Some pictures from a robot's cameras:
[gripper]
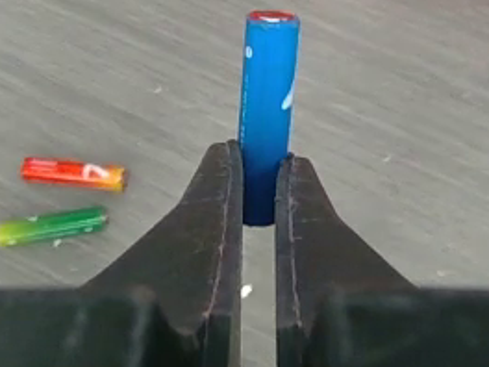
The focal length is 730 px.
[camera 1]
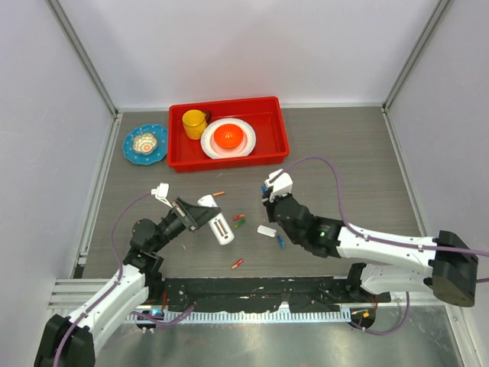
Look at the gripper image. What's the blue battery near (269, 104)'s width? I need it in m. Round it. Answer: 0.01
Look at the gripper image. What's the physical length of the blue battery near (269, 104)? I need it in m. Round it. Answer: 0.04
